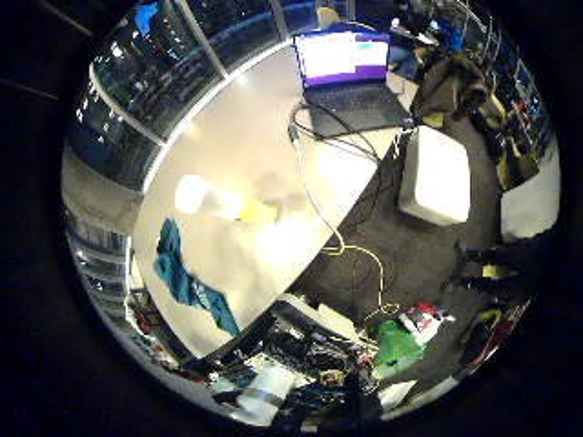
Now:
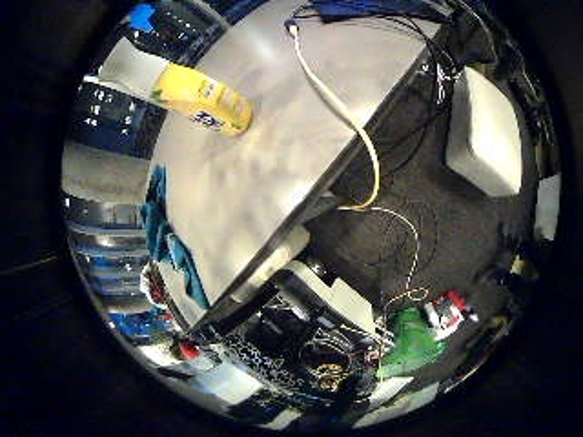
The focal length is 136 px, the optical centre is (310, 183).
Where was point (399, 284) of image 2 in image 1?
[373, 303]
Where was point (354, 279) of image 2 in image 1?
[334, 303]
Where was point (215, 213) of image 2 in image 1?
[255, 269]
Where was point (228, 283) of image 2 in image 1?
[265, 309]
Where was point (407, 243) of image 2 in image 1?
[373, 270]
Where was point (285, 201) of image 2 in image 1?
[303, 262]
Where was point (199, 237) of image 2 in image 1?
[236, 284]
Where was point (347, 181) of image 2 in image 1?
hidden
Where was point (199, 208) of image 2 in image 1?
[236, 265]
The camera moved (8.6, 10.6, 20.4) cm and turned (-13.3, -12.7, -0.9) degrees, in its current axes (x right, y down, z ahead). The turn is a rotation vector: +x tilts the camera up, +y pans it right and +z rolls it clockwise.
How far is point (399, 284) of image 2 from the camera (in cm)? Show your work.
Match in image 1: (373, 303)
Lens distortion: too large to triangulate
Depth by eye ≈ 62.7 cm
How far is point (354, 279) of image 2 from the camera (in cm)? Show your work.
Match in image 1: (334, 303)
Lens distortion: too large to triangulate
Depth by eye ≈ 73.3 cm
